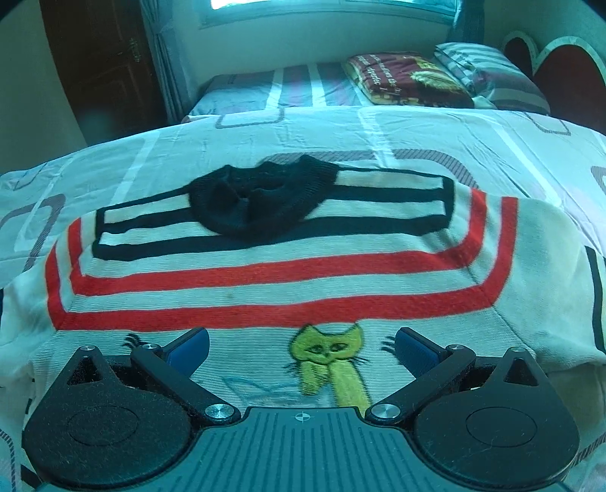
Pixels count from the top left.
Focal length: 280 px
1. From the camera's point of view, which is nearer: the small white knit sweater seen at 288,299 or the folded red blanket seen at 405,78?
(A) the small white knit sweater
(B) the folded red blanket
A
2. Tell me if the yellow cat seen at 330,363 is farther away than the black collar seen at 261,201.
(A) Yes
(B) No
B
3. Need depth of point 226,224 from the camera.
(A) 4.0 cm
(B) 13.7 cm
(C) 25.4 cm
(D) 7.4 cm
C
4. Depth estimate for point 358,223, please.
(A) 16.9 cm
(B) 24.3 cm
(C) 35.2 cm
B
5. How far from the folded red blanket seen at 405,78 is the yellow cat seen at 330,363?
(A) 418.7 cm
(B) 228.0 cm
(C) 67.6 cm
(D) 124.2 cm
D
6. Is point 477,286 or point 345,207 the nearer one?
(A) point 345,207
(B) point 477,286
B
